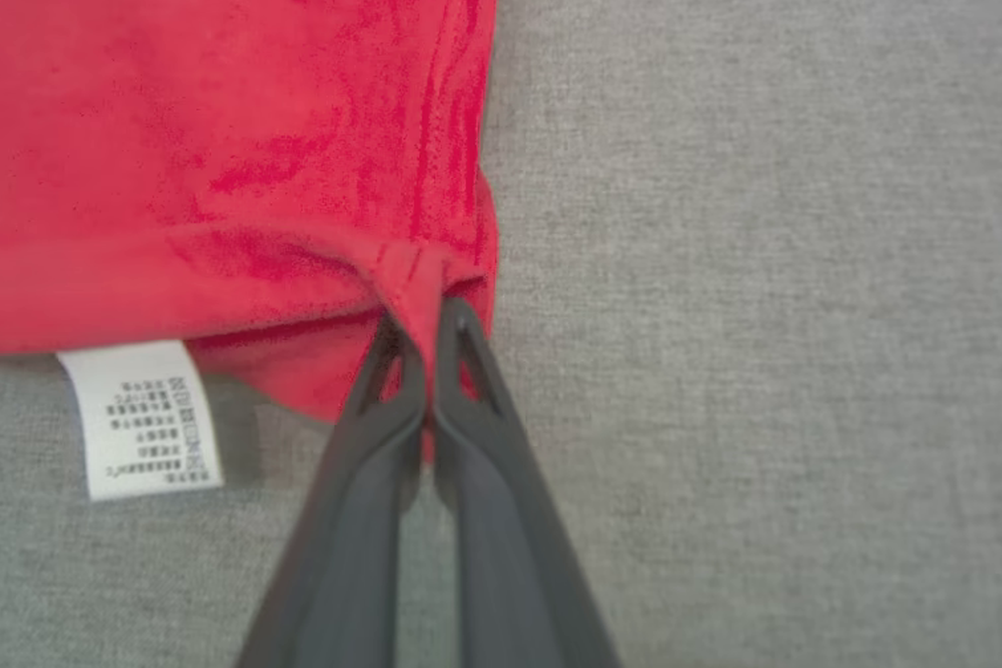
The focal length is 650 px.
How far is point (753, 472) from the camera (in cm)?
13.3
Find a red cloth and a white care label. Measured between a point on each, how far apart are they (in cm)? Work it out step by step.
Red cloth: pixel (43, 59), depth ≈ 19.1 cm
White care label: pixel (149, 430), depth ≈ 11.7 cm
Difference across the image ≈ 11.4 cm
Depth difference = 19.1 − 11.7 = 7.4 cm
Distance = √(difference across the image² + depth difference²) = √(11.4² + 7.4²) = 13.6 cm
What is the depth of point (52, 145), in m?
0.179
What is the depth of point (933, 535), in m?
0.125
